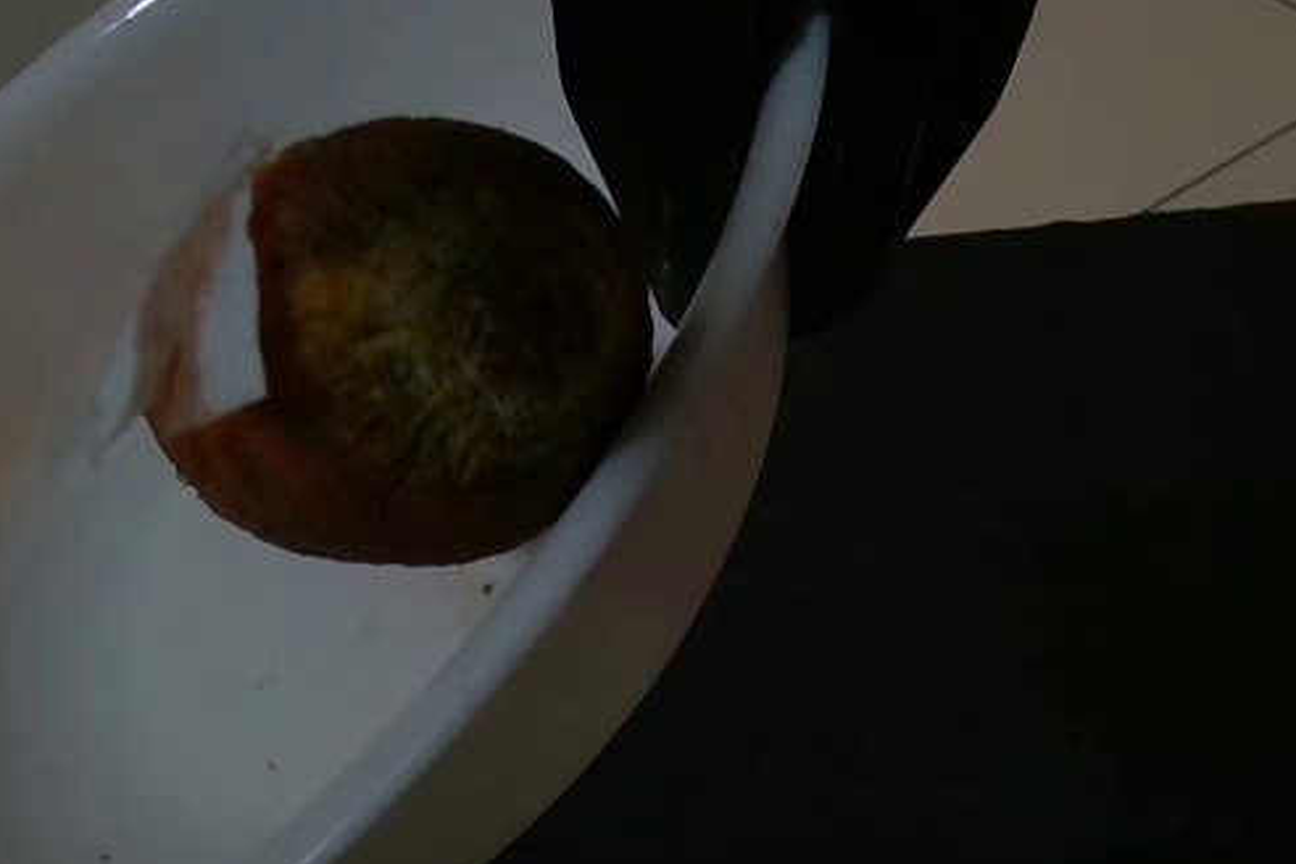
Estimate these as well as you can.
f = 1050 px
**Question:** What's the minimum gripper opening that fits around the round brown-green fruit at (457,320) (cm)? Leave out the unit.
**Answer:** 2.7

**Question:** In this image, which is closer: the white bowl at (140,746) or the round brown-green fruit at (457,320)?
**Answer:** round brown-green fruit

